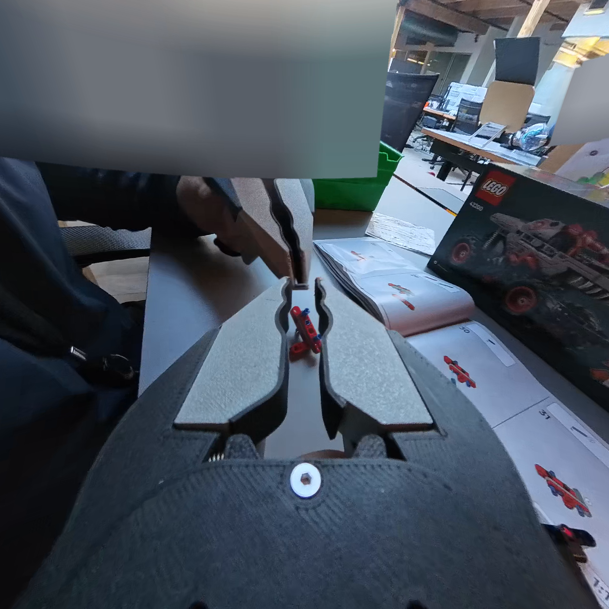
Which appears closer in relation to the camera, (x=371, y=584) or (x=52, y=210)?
(x=371, y=584)

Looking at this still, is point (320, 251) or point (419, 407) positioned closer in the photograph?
point (419, 407)

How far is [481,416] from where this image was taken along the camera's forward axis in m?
0.066

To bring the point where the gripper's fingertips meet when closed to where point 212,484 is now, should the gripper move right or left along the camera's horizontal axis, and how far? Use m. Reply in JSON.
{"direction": "left", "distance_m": 0.017}

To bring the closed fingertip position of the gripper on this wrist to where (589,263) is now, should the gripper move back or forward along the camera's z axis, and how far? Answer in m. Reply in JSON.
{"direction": "forward", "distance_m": 0.075}

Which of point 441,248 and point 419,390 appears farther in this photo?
point 441,248

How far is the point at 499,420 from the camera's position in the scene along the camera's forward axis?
0.682 ft

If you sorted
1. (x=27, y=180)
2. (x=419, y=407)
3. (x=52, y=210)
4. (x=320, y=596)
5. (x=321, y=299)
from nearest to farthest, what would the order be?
1. (x=320, y=596)
2. (x=419, y=407)
3. (x=321, y=299)
4. (x=27, y=180)
5. (x=52, y=210)

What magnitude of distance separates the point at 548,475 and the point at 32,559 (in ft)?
1.148

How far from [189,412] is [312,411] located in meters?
0.139

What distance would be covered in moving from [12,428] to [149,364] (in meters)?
0.074

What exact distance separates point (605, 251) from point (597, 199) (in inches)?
2.02

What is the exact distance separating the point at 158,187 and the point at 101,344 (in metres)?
0.179

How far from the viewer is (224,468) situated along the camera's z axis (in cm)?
5.1

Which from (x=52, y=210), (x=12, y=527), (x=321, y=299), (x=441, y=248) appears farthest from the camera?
(x=441, y=248)

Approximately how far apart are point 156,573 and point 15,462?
193 mm

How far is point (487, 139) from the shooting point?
1.861 meters

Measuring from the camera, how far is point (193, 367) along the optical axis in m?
0.079

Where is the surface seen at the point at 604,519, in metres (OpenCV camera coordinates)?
(0.197, 0.141, 0.168)

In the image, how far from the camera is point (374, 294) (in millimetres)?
269

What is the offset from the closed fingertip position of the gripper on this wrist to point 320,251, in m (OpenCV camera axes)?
(0.022, -0.060, 0.203)

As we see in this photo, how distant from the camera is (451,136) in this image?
1.939 metres

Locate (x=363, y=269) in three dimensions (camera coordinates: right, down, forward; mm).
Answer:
(74, -44, 324)

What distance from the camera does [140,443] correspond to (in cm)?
5.9

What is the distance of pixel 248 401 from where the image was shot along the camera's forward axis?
0.069m

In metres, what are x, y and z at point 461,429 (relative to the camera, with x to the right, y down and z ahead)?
(0.039, 0.031, 0.063)

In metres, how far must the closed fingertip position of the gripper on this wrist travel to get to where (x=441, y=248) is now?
0.280
